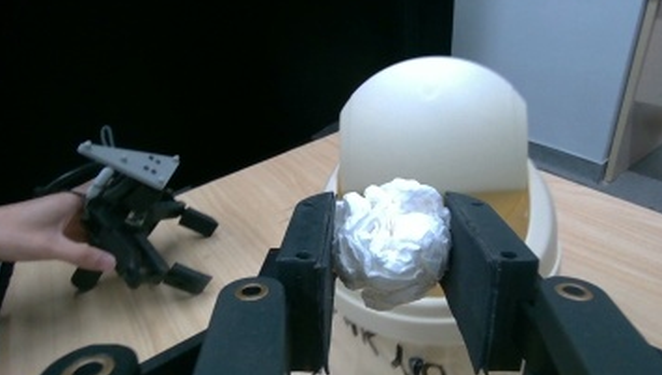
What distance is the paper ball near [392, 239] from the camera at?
I'd estimate 9.0 centimeters.
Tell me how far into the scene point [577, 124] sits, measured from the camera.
It's roughly 147.2 centimeters from the lens.
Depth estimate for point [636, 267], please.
Roughly 35.5 centimeters.
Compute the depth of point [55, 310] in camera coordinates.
Approximately 42.1 centimeters.
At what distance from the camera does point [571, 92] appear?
About 144.3 centimeters from the camera.
